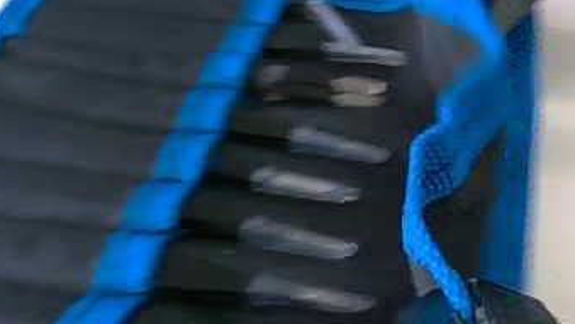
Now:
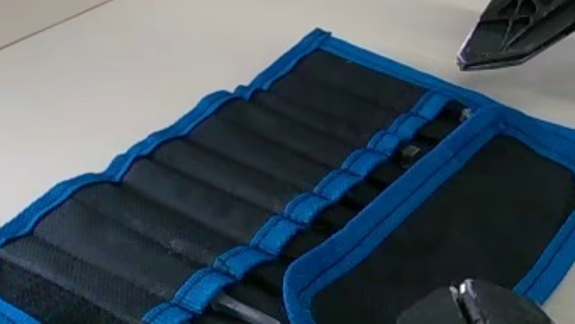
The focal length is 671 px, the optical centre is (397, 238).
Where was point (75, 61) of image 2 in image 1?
out of view
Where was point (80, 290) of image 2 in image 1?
out of view
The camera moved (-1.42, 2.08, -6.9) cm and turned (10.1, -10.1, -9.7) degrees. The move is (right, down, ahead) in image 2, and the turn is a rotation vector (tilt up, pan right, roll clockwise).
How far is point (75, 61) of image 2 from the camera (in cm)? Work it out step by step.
In image 1: out of view, so can't triangulate
Depth ≈ 31.5 cm
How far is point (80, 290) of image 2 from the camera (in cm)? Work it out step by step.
In image 1: out of view, so can't triangulate
Depth ≈ 20.1 cm
